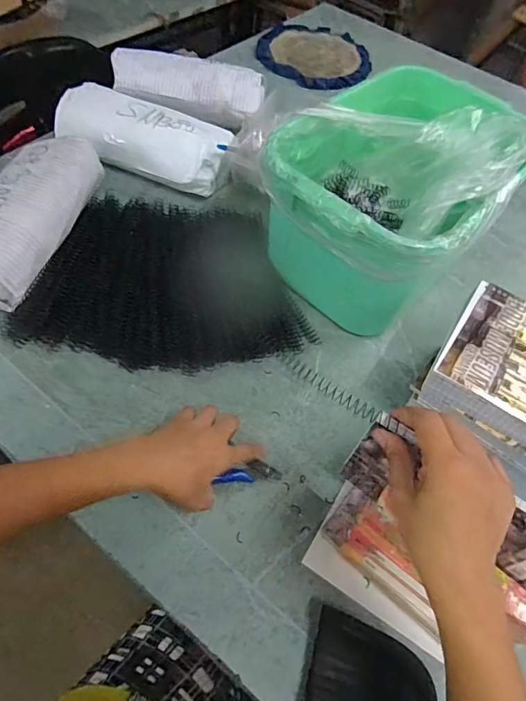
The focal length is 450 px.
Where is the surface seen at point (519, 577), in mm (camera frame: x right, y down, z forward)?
(198, 175, 348)

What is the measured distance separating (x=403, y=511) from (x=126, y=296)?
419 millimetres

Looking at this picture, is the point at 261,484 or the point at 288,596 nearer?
the point at 288,596

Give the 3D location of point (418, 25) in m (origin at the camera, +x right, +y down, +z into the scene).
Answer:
(0.705, -1.478, 2.050)

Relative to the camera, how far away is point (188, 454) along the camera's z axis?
401mm

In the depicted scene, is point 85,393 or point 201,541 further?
point 85,393

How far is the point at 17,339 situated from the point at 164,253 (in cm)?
20.8

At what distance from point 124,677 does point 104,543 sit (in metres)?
0.174

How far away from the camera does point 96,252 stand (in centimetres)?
59.6

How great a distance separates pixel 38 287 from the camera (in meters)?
0.565

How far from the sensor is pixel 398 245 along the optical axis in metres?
0.434

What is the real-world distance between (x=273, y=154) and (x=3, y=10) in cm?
110.7

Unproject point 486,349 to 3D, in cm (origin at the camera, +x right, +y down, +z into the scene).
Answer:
(22.9, -0.1, 46.2)

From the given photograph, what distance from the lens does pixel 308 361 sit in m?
0.573

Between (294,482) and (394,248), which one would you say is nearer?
(394,248)

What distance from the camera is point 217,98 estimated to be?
77.1cm

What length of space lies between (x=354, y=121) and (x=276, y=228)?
161mm

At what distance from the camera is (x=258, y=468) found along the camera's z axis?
489 mm

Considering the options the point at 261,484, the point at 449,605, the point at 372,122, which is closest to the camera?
the point at 449,605

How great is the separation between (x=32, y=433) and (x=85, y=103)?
20.96 inches

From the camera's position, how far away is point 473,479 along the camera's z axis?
0.921 feet

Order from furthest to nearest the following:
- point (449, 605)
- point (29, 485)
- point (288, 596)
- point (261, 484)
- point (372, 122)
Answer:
point (372, 122) → point (261, 484) → point (288, 596) → point (29, 485) → point (449, 605)

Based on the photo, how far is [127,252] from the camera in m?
0.597
